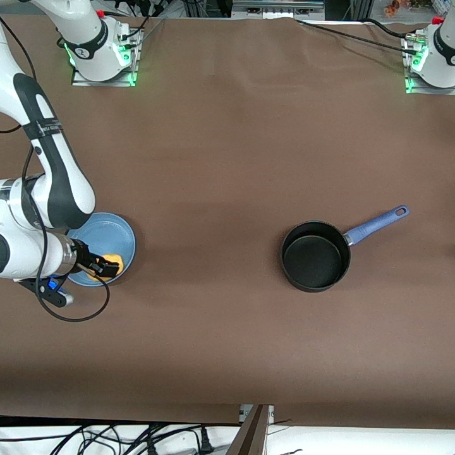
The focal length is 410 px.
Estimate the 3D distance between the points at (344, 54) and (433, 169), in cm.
45.4
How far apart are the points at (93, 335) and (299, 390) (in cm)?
52.2
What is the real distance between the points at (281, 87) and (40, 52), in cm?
76.9
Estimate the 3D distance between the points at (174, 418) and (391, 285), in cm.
61.7
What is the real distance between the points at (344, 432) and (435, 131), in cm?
85.3
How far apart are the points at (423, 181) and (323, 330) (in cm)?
50.2
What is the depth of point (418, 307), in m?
1.039
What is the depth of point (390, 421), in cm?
95.8
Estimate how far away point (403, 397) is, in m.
0.973
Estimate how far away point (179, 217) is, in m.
1.116
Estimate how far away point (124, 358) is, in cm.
100.0
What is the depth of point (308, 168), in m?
1.164
